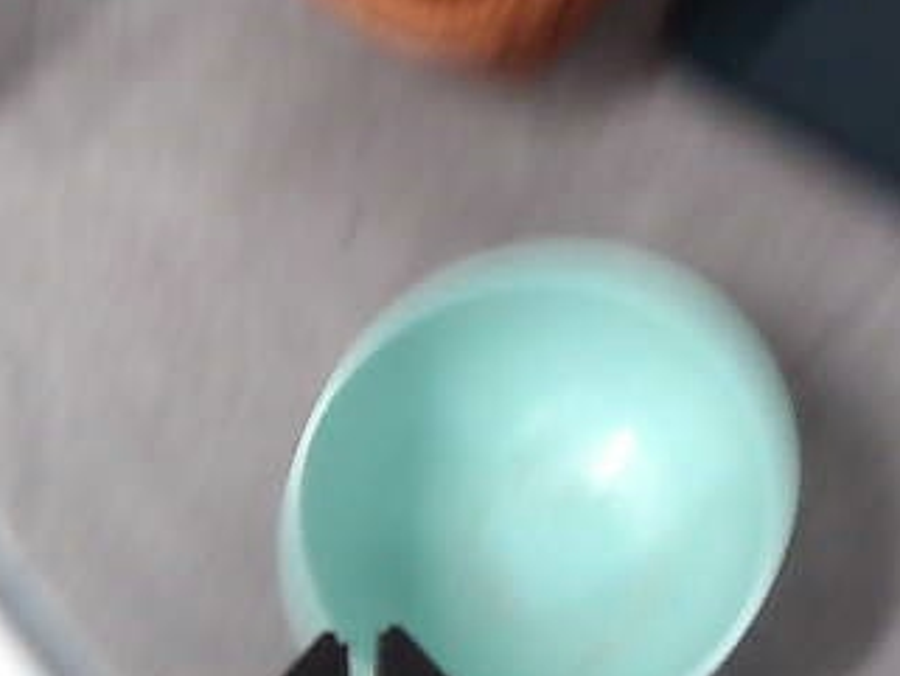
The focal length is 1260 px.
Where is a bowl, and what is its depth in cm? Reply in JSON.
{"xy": [548, 464], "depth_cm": 35.2}
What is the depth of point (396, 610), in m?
0.33
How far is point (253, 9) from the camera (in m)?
0.47
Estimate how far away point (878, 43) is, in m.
0.37
